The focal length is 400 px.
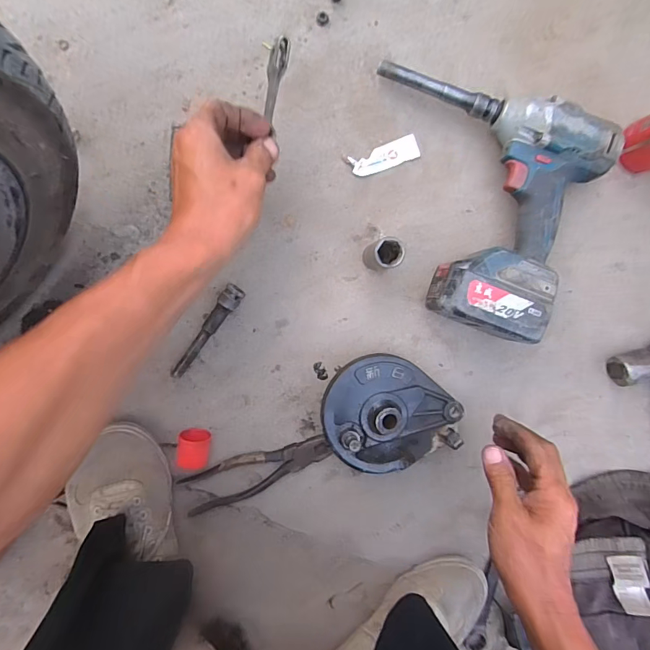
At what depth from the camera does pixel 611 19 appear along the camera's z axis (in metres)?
0.444

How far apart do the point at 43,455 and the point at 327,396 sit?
0.835 feet

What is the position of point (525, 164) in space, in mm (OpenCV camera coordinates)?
(206, -165, 416)

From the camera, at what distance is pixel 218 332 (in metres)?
0.458

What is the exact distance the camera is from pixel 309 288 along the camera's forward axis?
45.8 centimetres

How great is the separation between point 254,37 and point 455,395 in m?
0.455

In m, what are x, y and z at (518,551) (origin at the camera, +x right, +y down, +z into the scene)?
(0.158, 0.186, 0.331)

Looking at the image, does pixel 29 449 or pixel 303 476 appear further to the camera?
pixel 303 476

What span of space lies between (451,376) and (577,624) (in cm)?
24.4

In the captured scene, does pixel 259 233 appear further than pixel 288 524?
No

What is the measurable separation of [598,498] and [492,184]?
39.9 cm

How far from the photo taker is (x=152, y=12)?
1.369 feet

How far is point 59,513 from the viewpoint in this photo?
48.4cm

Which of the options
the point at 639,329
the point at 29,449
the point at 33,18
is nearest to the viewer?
the point at 29,449

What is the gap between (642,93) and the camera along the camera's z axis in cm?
45.6

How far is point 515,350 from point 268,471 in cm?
32.6

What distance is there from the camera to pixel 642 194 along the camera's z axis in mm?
470

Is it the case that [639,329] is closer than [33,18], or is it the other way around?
[33,18]

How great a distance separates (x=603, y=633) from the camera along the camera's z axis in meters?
0.451

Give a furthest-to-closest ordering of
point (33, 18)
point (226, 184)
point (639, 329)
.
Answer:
point (639, 329)
point (33, 18)
point (226, 184)

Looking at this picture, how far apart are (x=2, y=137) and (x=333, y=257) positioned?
295 millimetres

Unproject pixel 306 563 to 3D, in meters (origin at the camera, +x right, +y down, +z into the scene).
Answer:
(-0.024, 0.299, 0.506)

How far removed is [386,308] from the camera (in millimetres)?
467
